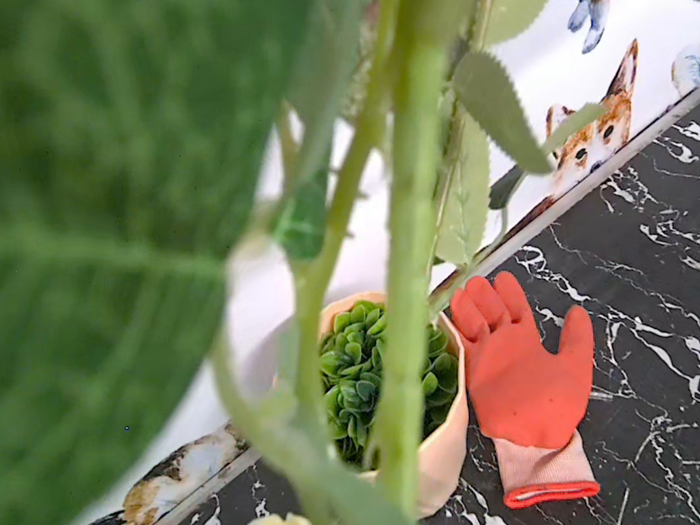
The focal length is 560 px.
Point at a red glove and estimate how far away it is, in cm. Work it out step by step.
Location: (528, 387)
Edges: (511, 274), (560, 499)
Apparent size = sqrt((560 - 511)^2 + (499 - 274)^2) = 230 px
True size: about 19.4 cm
Distance from the camera = focal length * true size / apparent size = 560 * 19.4 / 230 = 47.2 cm
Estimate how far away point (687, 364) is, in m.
0.463
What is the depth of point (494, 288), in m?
0.538
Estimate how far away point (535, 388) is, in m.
0.453
